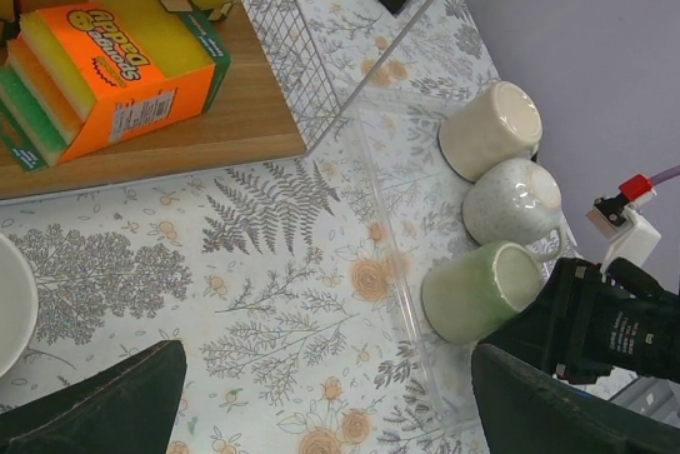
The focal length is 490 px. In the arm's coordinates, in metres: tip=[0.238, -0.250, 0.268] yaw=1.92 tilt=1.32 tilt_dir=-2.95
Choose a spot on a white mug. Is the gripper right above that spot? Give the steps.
White mug: pixel (511, 205)
Spot straight below the gripper: (149, 436)
Offset right in the image: about 0.310 m
Offset up in the image: about 0.244 m
Image right, in the arm's axes = (cos(yaw), sin(yaw)) = (cos(1.92), sin(1.92)) = (-0.342, 0.940)
Image up, in the arm's axes = (-sin(yaw), cos(yaw)) = (-0.940, -0.342)
Move = offset right * image right + offset up * image up = 0.310 * (-0.342, 0.940) + 0.244 * (-0.940, -0.342) = (-0.335, 0.208) m
Goal = tip + move = (0.238, -0.250) + (-0.335, 0.208) = (-0.097, -0.042) m
Length of the move = sqrt((-0.335)^2 + 0.208^2) = 0.394 m
Lined up (within 0.02 m)? 0.394 >= 0.02, so no
